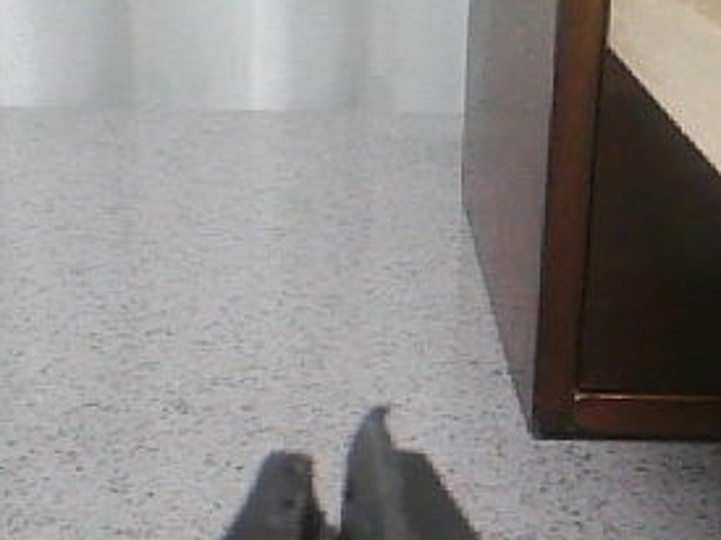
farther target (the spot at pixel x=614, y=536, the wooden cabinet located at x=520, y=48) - The wooden cabinet located at x=520, y=48.
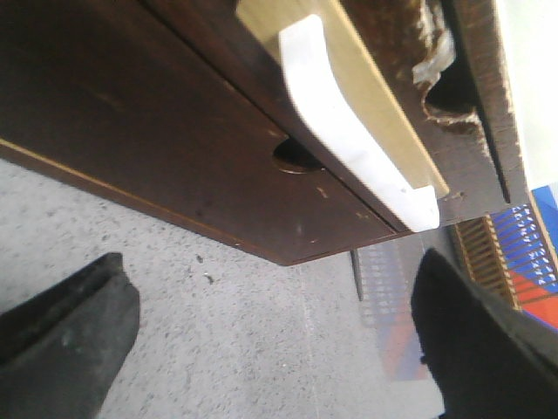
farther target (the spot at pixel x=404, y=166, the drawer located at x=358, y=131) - The spot at pixel x=404, y=166.
